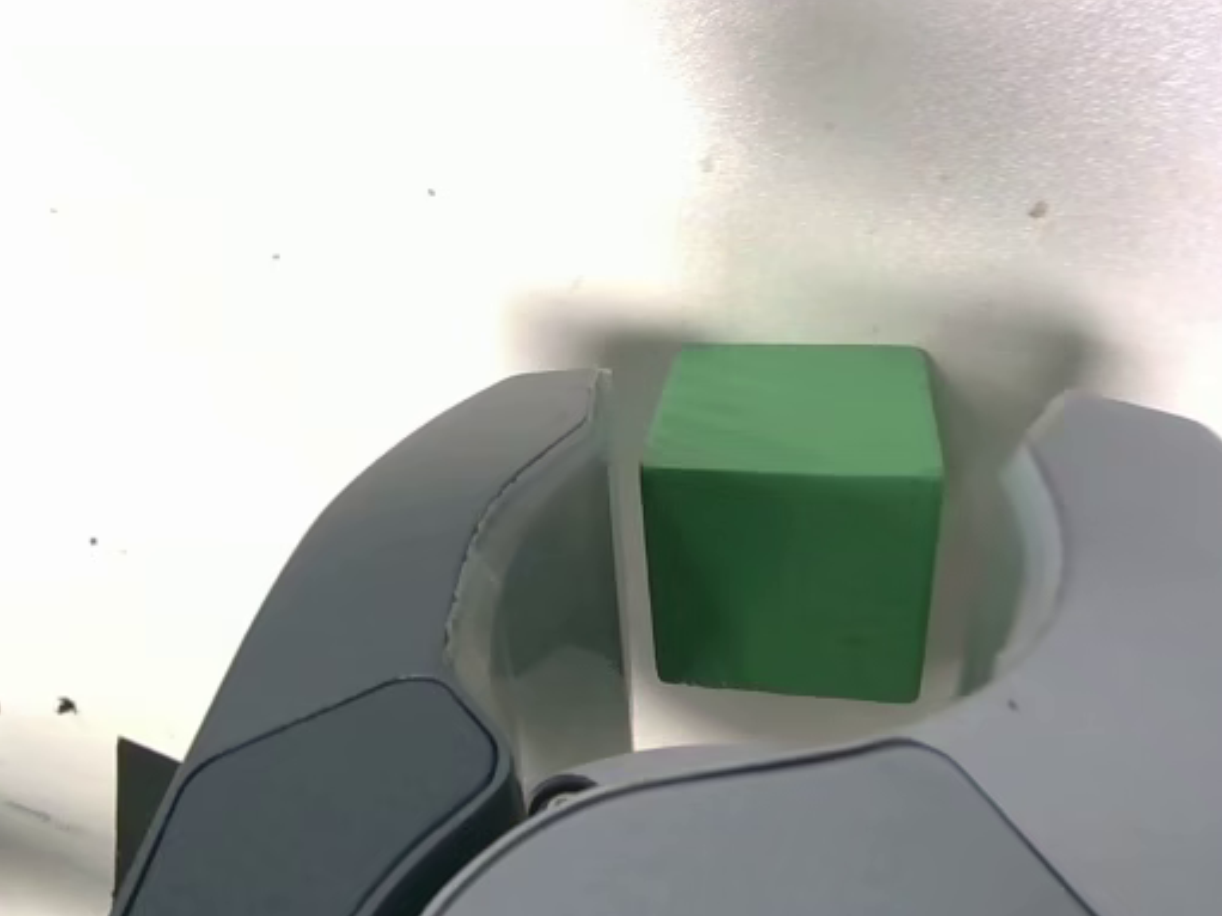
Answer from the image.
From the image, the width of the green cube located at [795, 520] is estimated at 40 millimeters.
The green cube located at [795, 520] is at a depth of 127 millimeters.
